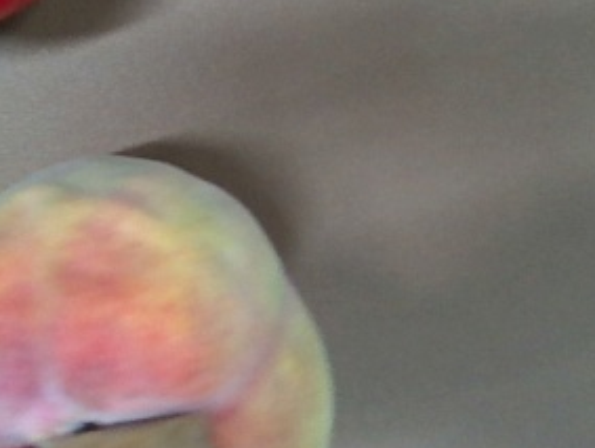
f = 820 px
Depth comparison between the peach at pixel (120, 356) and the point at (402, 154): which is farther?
The point at (402, 154), by depth.

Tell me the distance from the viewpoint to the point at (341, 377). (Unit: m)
I'd say 0.194 m.

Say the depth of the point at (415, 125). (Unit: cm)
17.4 cm, roughly.

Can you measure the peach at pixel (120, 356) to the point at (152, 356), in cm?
0.5 cm or so.

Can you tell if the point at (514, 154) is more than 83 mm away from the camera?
yes

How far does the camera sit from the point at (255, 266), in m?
0.133 m or so.

